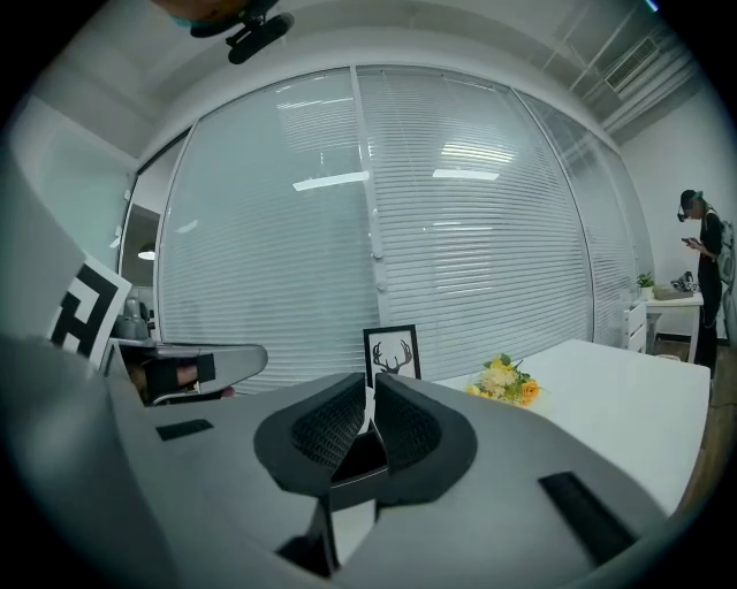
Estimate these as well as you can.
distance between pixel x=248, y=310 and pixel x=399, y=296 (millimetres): 526
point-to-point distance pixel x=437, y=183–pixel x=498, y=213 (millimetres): 256
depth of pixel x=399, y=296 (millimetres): 532
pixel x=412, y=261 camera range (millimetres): 536
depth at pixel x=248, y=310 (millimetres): 546
